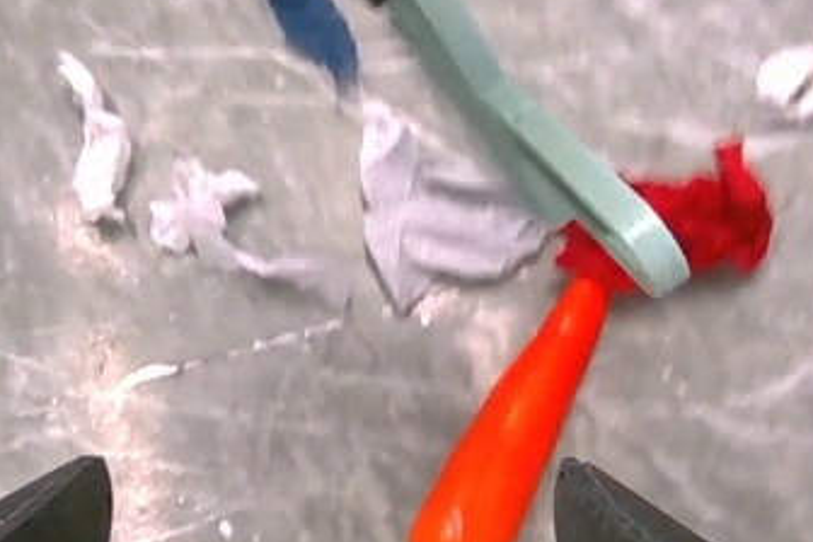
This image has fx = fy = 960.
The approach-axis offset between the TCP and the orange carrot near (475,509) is 138 mm.
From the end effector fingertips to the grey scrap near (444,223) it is 344 mm.
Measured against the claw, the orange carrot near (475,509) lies right.
